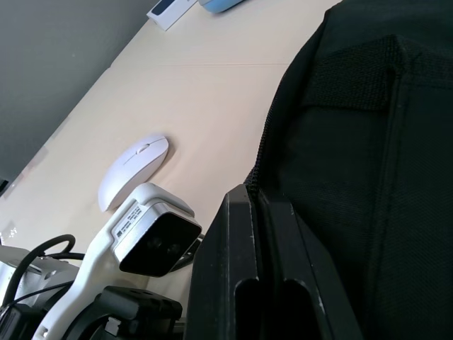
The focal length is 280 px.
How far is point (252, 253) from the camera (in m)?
0.06
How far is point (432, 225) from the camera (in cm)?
7.3
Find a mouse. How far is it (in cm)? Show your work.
Pixel: (139, 162)
Edges: (98, 203), (165, 136)
Span in the image = sqrt((165 - 98)^2 + (203 - 136)^2) = 95 px
Physical span: about 10.6 cm
Depth = focal length * physical span / span in the image = 280 * 10.6 / 95 = 31.2 cm
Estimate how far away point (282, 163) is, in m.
0.12
